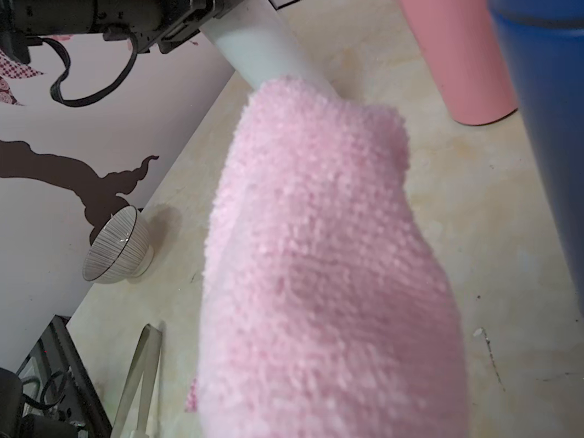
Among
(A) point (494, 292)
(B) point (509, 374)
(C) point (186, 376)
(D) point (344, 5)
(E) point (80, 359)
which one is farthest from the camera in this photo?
(D) point (344, 5)

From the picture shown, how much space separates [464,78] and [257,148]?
0.271 meters

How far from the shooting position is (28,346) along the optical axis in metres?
0.636

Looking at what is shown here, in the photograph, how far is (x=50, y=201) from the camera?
24.43 inches

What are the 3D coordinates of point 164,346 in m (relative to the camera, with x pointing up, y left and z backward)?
(-0.137, 0.150, -0.430)

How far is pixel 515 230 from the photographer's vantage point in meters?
0.262

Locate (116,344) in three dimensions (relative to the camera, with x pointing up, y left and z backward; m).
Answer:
(-0.157, 0.240, -0.495)

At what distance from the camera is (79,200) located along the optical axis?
65.0 cm

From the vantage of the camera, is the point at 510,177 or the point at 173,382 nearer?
the point at 510,177

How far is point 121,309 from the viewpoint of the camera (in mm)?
533

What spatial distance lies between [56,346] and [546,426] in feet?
2.125

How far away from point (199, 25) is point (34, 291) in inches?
22.22

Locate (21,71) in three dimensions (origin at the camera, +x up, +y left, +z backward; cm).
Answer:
(22.2, 43.5, -56.3)

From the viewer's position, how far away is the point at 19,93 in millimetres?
566

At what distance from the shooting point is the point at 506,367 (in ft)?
0.740

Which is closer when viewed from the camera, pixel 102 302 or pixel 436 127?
pixel 436 127

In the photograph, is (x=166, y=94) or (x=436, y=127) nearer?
(x=436, y=127)

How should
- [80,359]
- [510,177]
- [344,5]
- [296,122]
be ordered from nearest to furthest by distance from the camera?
[296,122] → [510,177] → [80,359] → [344,5]

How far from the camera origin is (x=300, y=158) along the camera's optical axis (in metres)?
0.062

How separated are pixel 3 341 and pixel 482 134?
0.758 m

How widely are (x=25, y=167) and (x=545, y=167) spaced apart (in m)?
0.704

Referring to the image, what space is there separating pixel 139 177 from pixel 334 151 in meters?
0.724

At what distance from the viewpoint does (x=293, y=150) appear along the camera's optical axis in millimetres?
63
